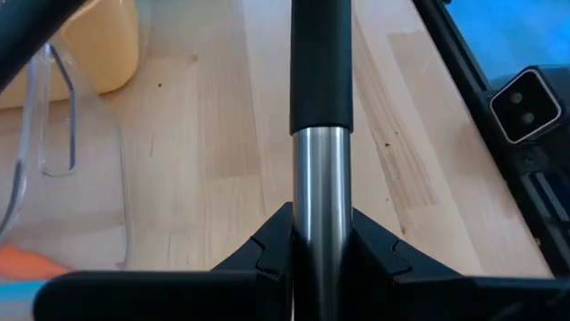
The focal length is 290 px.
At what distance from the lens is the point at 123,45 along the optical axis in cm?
23.5

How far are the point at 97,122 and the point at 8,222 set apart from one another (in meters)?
0.092

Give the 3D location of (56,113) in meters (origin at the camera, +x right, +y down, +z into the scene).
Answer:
(-0.192, -0.039, 0.245)

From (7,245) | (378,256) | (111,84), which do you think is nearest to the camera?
(378,256)

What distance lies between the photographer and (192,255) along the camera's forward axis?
0.194m

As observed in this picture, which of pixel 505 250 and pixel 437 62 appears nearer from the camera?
pixel 505 250

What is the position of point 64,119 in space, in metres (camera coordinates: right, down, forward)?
(-0.183, -0.034, 0.242)

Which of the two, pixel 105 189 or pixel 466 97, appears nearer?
pixel 105 189

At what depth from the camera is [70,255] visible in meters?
0.192

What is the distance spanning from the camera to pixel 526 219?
0.698ft

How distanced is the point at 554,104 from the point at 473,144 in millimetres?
57

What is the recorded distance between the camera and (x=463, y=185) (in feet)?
0.722

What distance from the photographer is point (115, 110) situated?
246mm

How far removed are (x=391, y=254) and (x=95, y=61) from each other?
0.793 feet

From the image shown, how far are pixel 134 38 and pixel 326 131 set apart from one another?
25.0 centimetres

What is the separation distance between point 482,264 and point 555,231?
0.062 metres

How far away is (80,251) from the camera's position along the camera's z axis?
19.4 centimetres

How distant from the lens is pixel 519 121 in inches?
8.42

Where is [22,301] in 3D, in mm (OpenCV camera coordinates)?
(-159, 86, 176)

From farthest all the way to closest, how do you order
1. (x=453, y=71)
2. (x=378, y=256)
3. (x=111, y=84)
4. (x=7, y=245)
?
(x=453, y=71)
(x=111, y=84)
(x=7, y=245)
(x=378, y=256)

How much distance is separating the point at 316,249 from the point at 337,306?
1.5 centimetres

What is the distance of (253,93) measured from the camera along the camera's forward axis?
0.257 m

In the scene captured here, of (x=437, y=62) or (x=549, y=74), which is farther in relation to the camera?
(x=437, y=62)
